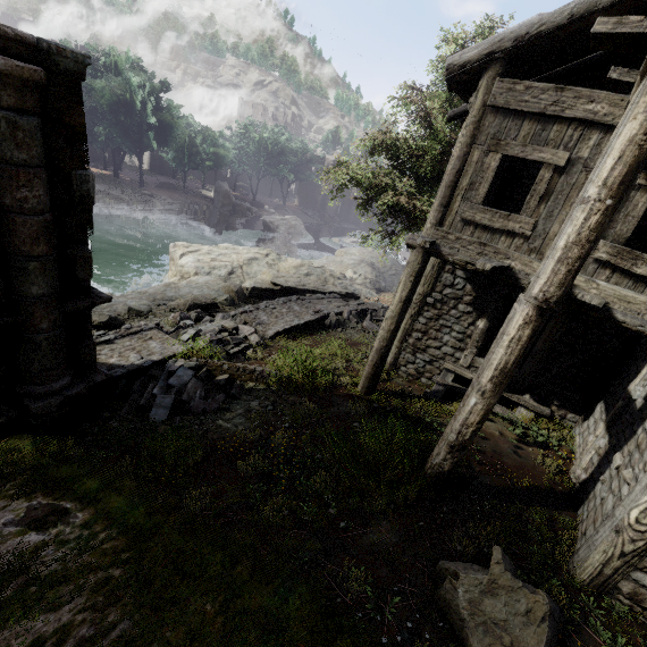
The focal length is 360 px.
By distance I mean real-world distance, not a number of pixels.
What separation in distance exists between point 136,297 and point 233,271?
6.55 metres

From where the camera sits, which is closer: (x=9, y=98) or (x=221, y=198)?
(x=9, y=98)

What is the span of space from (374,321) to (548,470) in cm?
1130

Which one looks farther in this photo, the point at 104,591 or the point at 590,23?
the point at 590,23

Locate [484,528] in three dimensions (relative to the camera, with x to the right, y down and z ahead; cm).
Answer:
(248, 316, 546)

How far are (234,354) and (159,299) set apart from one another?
6402mm

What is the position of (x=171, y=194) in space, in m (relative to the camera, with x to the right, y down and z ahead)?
(-18.89, -16.03, 46.19)

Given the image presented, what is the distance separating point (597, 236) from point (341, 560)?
5073mm

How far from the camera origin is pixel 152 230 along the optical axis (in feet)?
111

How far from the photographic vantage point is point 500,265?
669 cm

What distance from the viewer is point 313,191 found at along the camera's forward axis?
234 ft

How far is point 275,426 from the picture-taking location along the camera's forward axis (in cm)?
752

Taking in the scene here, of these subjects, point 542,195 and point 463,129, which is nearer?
point 542,195

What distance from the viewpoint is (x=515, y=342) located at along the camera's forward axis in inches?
191

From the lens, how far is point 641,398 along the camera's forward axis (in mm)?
5783

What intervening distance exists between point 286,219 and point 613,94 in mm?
44462

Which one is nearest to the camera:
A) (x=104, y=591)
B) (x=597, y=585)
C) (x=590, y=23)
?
(x=104, y=591)

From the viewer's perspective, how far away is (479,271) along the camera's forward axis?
7300mm

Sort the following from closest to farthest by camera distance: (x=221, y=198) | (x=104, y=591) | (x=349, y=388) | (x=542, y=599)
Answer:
(x=104, y=591) < (x=542, y=599) < (x=349, y=388) < (x=221, y=198)

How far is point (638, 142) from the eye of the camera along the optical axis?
12.5ft

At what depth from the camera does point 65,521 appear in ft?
14.7

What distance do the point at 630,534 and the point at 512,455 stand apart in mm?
3177

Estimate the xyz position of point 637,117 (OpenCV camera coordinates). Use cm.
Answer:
(326, -214, 379)
